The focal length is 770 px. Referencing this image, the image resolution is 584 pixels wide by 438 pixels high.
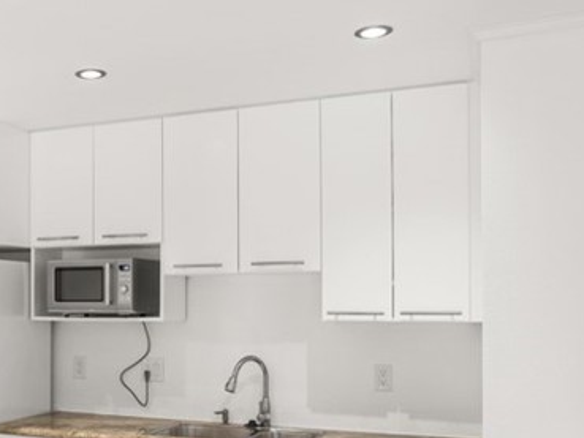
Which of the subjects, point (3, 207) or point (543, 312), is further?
point (3, 207)

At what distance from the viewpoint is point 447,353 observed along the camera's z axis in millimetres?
3780

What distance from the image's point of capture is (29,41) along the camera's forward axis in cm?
275

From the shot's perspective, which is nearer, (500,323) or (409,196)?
(500,323)

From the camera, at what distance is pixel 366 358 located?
386cm

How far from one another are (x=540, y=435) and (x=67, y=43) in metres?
2.13

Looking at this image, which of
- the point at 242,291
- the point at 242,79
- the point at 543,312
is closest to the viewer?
the point at 543,312

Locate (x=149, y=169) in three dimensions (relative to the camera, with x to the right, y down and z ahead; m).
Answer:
(-0.73, -0.25, 3.88)

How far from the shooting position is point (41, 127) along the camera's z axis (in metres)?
4.00

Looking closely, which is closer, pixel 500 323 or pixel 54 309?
pixel 500 323

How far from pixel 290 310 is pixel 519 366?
1417mm

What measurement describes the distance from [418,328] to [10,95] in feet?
7.17

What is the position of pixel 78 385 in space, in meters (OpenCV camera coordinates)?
(-1.22, 0.95, 4.20)

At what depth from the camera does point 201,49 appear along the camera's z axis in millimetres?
2985

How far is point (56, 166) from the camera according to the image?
4005 mm

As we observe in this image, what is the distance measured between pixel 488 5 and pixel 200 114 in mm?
1535

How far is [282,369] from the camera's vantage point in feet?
13.0

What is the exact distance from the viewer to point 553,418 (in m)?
2.74

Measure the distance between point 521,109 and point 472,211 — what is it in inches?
25.4

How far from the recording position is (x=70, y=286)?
3844 mm

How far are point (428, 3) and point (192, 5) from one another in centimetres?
74

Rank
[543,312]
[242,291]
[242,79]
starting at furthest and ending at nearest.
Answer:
[242,291]
[242,79]
[543,312]

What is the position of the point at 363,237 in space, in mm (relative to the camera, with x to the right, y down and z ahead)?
(286, 97, 3579)
